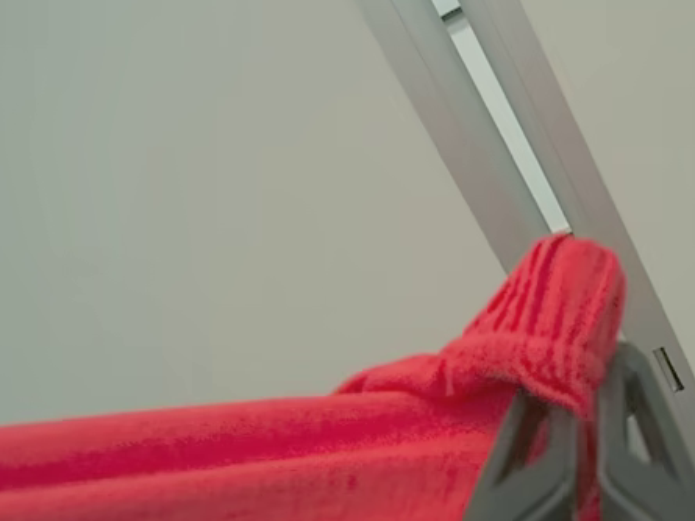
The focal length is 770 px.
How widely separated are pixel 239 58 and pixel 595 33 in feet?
0.713

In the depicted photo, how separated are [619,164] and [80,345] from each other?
38.9 centimetres

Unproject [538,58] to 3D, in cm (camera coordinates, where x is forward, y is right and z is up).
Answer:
(45.5, 11.2, 12.2)

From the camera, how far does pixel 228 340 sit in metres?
0.562

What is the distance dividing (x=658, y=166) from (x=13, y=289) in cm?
44.2

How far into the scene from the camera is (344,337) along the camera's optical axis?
53.8cm

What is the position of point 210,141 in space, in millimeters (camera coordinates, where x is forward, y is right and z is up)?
(529, -82, 75)

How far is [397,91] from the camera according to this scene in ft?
1.594

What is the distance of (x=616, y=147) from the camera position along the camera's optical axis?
45.2 centimetres

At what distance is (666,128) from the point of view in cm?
43.9

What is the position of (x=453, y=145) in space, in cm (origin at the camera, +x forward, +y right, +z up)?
(48.4, 6.6, 7.2)

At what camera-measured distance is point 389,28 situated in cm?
48.0

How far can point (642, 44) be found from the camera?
432 mm

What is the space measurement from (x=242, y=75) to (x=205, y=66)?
0.078 feet

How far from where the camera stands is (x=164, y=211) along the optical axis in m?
0.550

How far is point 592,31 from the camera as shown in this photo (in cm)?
43.9
